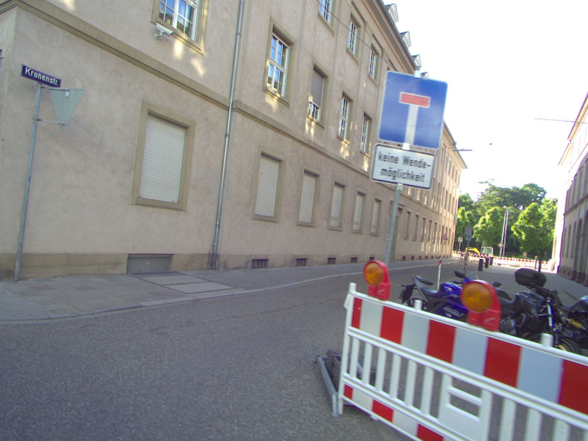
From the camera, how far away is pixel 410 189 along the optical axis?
3253mm

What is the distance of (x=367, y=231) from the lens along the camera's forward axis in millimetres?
21468

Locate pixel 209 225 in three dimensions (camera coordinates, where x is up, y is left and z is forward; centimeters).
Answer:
(-14, 253, 1085)

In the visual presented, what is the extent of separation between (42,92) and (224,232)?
560 centimetres

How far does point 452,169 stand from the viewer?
3160 millimetres

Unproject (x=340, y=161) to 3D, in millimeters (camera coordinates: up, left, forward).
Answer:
(2698, -2227, 17335)

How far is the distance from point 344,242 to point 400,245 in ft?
34.7

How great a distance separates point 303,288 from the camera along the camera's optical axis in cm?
1022

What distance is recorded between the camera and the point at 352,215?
63.6 ft

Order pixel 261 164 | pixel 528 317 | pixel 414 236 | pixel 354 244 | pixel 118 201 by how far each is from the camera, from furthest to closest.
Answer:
pixel 414 236 → pixel 354 244 → pixel 261 164 → pixel 118 201 → pixel 528 317

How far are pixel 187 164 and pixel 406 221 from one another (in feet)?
72.2

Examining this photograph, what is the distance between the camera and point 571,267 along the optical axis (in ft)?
95.5

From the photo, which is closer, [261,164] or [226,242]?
[226,242]

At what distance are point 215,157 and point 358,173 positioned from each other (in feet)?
34.0

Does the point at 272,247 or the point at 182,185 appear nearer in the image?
the point at 182,185

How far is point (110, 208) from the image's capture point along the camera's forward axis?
8211mm

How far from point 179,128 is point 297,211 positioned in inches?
236

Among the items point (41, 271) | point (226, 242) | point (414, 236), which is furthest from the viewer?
point (414, 236)

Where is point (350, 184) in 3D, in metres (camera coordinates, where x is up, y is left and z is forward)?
(1.79, -2.88, 18.68)

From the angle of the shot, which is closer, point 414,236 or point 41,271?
point 41,271

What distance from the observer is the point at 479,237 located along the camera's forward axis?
73.5 metres

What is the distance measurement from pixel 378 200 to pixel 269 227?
1154cm

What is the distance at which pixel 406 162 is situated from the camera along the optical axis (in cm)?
320
